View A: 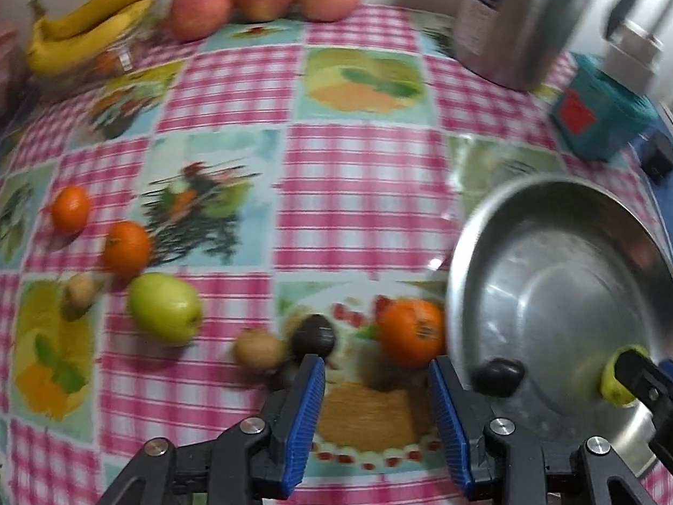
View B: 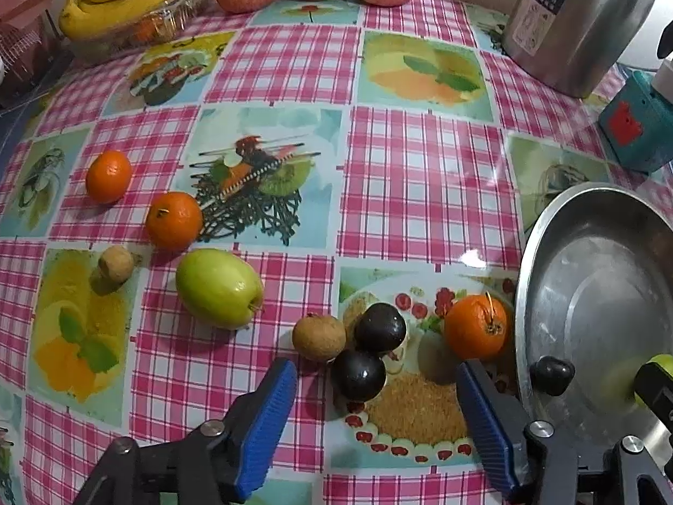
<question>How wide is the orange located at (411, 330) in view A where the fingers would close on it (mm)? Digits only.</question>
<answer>36</answer>
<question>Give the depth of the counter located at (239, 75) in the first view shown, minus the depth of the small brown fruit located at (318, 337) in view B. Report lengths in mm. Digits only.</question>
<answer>92</answer>
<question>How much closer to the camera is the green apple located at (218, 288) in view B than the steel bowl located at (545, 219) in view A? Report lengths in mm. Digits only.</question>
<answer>79</answer>
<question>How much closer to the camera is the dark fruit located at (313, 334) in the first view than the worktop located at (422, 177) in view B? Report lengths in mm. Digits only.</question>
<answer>47</answer>
